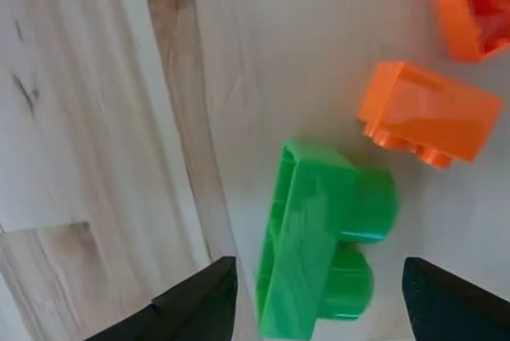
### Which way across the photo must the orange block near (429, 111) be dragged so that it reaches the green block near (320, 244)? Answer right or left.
left

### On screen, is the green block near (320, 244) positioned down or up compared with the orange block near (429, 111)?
down

